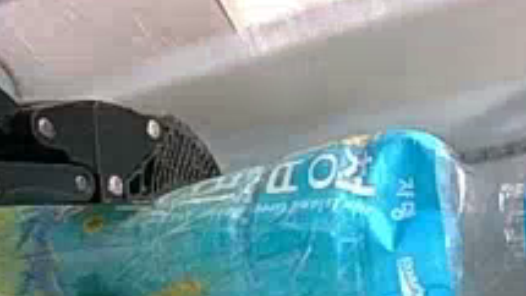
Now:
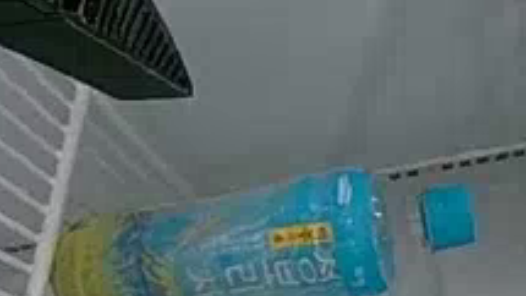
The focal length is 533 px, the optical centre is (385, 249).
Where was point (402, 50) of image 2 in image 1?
out of view
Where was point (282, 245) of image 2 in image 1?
out of view
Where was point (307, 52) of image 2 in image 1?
out of view
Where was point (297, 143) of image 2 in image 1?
out of view
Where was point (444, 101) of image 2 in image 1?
out of view
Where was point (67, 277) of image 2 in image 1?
out of view
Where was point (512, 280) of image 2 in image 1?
out of view
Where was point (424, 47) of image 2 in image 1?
out of view
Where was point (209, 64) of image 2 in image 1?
out of view
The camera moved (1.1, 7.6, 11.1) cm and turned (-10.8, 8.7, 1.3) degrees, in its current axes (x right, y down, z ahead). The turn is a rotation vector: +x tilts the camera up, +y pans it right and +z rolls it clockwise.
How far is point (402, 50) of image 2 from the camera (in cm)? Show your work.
Match in image 1: out of view, so can't triangulate
Depth by eye ≈ 31.8 cm
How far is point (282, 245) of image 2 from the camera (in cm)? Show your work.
Match in image 1: out of view, so can't triangulate
Depth by eye ≈ 23.8 cm
